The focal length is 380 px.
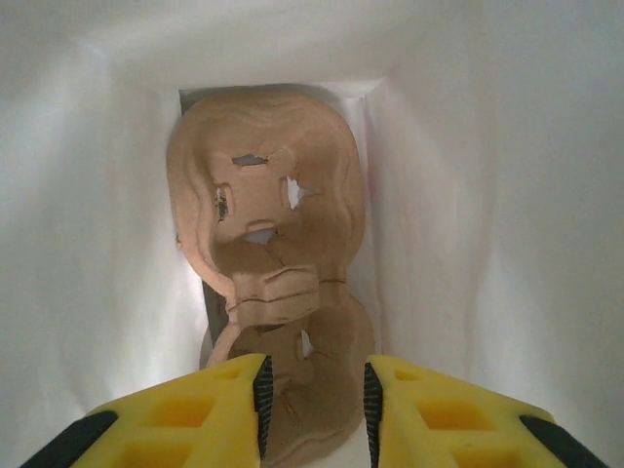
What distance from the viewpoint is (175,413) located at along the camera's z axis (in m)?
0.070

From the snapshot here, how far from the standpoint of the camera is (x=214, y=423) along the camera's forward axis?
0.060m

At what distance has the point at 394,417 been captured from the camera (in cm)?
6.3

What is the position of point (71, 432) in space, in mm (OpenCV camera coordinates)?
(-37, 31, 58)

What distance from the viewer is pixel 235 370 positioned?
80mm

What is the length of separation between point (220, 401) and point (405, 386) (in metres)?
0.034

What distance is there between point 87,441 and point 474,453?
58mm

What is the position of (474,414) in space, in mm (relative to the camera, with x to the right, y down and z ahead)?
(28, 32, 66)

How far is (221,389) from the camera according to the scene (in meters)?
0.071

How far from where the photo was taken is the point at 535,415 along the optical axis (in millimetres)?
62

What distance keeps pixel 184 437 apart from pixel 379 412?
1.48 inches

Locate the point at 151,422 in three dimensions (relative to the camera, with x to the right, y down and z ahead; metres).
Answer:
(-0.026, 0.031, 0.062)

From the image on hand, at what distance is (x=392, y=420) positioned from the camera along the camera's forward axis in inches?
2.52

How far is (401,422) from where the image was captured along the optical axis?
2.37 inches

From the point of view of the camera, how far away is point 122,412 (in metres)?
0.063
